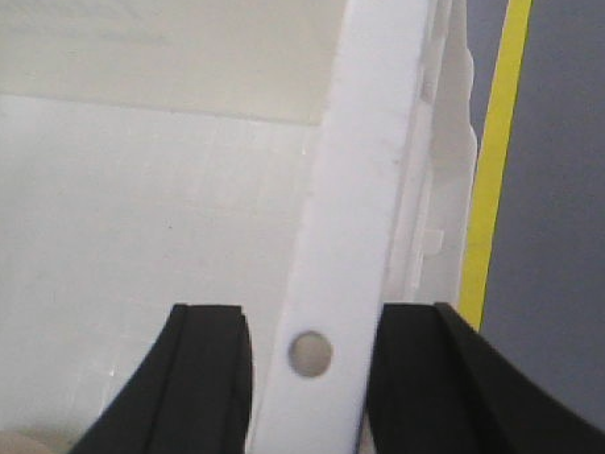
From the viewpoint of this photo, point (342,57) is 4.4 in away.
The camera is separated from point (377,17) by 4.4 in.
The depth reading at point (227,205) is 14.1 in.
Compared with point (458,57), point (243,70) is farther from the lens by 2.0 in.
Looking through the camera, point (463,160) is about 11.8 in away.
